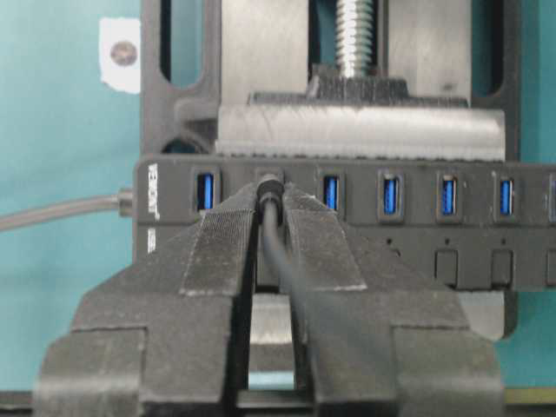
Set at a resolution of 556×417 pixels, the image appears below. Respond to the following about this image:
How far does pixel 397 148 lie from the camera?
0.193 meters

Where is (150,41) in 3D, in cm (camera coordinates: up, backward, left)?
(6.7, -22.0, 4.8)

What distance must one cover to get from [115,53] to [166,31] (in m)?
0.027

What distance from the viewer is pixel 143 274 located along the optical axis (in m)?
0.104

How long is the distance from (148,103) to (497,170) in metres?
0.131

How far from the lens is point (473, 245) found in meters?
0.194

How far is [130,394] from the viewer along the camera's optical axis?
80mm

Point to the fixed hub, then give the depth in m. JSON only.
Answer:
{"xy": [433, 221], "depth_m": 0.192}

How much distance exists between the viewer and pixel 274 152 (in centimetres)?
18.7

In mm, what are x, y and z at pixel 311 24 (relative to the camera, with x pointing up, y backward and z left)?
(72, -216, -14)

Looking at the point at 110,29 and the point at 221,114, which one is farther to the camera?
the point at 110,29

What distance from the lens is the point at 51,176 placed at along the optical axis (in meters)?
0.234

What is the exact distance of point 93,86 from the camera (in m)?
0.236

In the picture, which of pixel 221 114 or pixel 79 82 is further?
pixel 79 82

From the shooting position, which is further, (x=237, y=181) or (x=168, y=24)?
(x=168, y=24)

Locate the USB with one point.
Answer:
(269,184)

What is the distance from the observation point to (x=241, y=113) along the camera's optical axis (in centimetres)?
18.6

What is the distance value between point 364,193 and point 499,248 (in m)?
0.052
